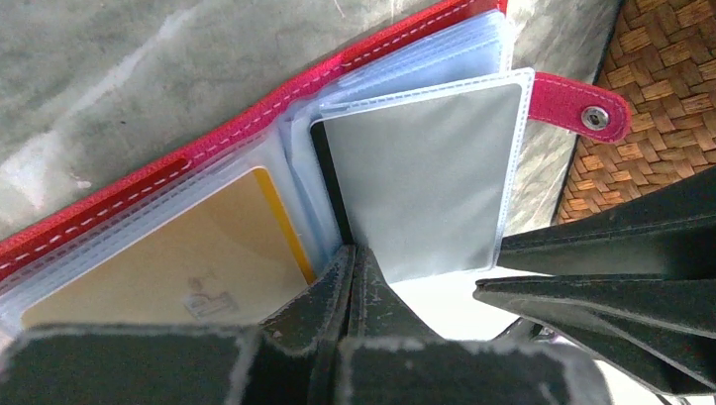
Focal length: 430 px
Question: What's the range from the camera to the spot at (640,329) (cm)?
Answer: 13.4

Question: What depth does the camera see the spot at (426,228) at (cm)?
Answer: 14.4

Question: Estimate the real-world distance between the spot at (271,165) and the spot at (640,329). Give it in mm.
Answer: 127

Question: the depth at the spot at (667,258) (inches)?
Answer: 5.2

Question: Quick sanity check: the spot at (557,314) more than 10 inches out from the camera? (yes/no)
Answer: no

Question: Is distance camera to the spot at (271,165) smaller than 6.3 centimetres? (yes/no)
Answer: no

